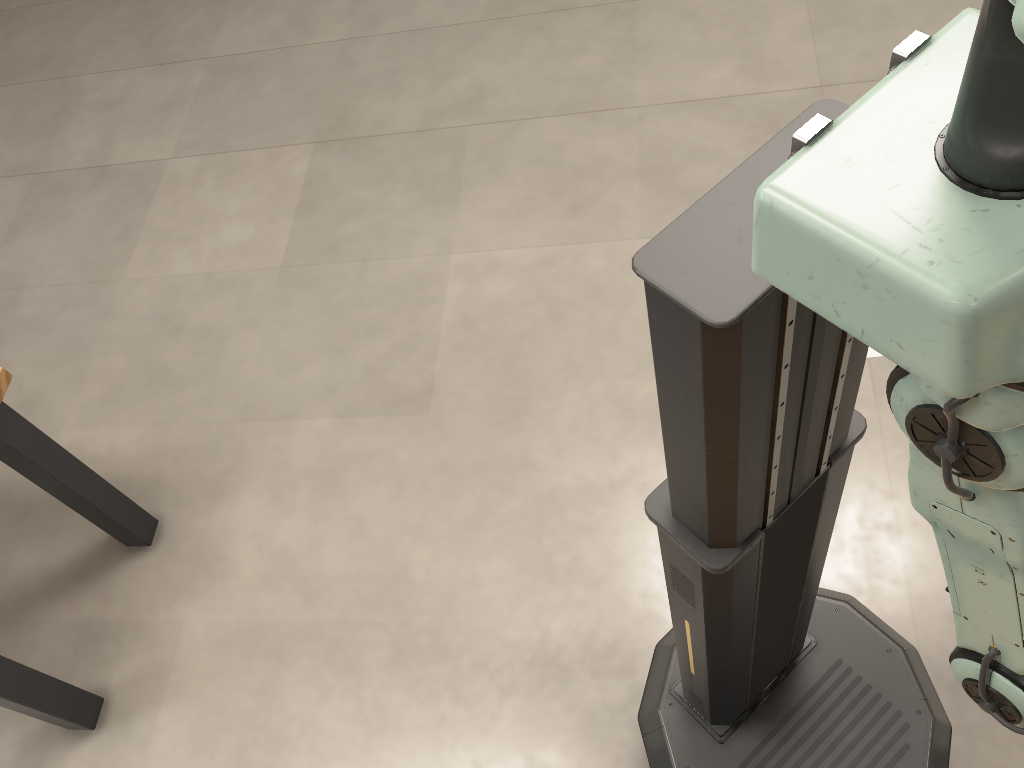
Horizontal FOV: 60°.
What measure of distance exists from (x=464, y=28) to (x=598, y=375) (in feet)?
5.757

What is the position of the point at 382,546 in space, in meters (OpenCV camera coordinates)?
(-0.342, 0.430, 2.330)

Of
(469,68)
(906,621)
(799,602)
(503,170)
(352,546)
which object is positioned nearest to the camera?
(799,602)

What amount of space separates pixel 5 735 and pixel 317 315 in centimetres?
142.2

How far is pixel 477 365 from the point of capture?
2.585 m

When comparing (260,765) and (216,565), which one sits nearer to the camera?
(260,765)

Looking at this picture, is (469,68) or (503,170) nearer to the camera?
(503,170)

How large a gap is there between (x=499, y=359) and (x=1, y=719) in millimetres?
1621

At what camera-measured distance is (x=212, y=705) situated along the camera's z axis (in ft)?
7.181

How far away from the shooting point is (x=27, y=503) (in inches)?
104.11

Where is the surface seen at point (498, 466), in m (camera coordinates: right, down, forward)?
(-0.037, 0.224, 2.390)

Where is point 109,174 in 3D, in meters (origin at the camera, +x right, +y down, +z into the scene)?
(-1.567, -0.816, 3.431)

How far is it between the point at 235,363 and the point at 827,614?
188.8 cm

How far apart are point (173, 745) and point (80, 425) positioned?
110.6cm

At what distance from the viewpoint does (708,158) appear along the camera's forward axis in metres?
2.843

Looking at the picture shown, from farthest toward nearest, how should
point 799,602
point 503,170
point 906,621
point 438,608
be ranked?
point 503,170
point 438,608
point 906,621
point 799,602

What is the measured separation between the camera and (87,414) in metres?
2.787

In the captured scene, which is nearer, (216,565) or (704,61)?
(216,565)

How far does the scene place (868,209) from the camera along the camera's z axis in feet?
1.551

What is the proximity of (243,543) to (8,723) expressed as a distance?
727mm

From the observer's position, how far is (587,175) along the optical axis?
291.1 centimetres

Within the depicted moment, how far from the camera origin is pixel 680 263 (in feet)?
2.123

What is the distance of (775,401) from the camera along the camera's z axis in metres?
0.762
